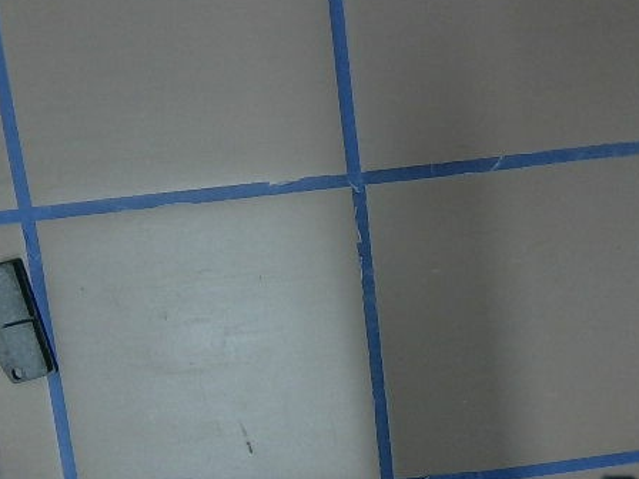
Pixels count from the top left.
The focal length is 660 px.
- i need the depth for the point at (437, 213)
(Unit: cm) Roughly is fine. Just the number.
= 48
- i need the depth for the point at (634, 157)
(Unit: cm) Roughly is fine. Just the number.
= 48
- i need the depth for the point at (323, 84)
(Unit: cm) Roughly is fine. Just the number.
= 47
- i need the depth for the point at (509, 136)
(Unit: cm) Roughly is fine. Just the number.
= 48
